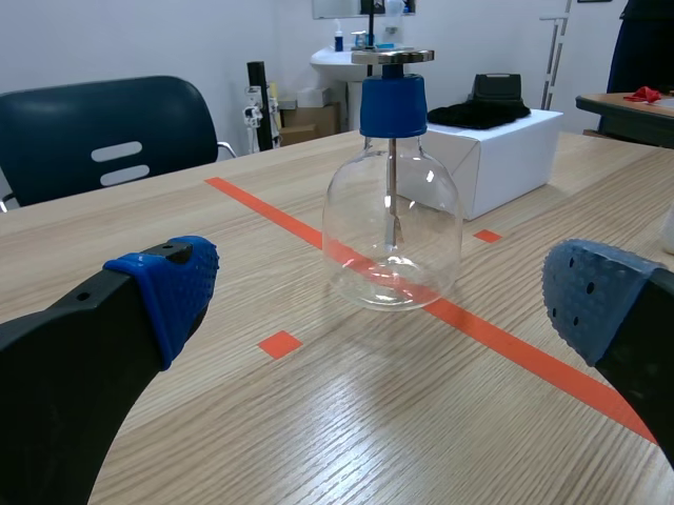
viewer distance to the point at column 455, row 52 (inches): 106
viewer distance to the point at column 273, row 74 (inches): 101
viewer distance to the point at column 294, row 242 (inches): 15
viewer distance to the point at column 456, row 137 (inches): 15
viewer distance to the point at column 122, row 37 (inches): 73
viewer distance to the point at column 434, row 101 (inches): 113
